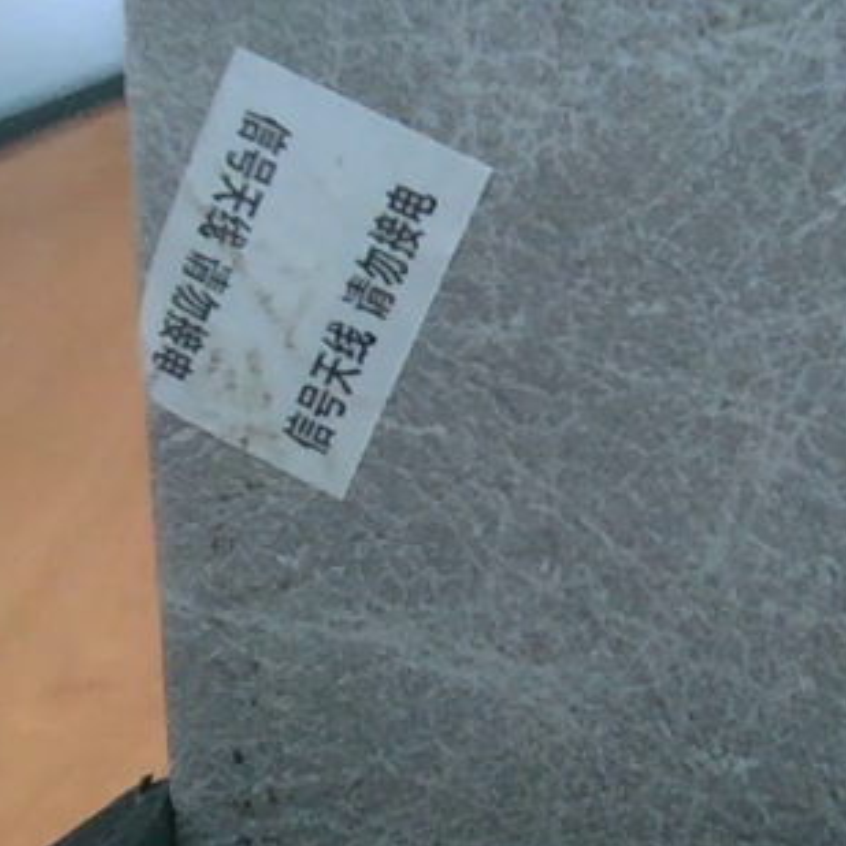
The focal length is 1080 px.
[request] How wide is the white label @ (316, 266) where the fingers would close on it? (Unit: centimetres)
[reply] Approx. 1.9 cm.
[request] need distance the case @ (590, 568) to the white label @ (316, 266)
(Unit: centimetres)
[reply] Approx. 2.7 cm.
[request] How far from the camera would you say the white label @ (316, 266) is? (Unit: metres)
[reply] Approx. 0.072 m.
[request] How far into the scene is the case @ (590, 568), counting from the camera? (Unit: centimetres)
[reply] Approx. 7.3 cm.
